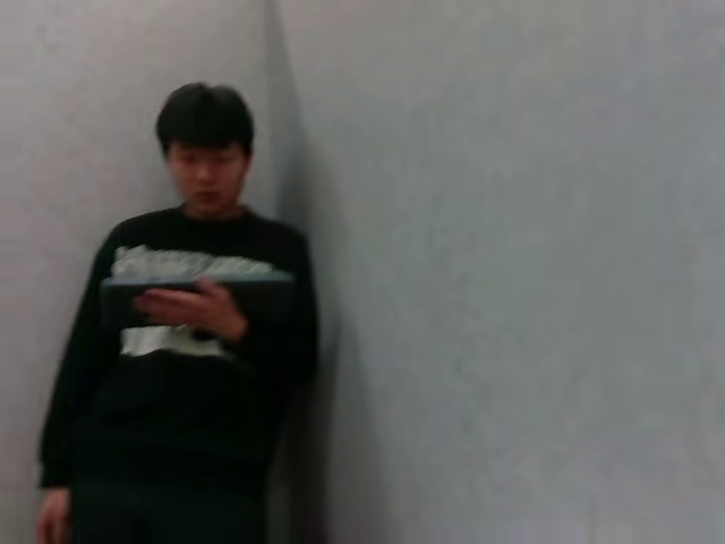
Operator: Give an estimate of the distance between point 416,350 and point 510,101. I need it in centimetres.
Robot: 40
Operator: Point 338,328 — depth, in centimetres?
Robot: 133
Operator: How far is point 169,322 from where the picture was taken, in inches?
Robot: 49
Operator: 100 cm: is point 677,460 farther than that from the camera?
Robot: No.
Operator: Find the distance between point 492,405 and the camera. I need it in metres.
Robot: 0.88
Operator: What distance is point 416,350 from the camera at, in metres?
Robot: 1.05
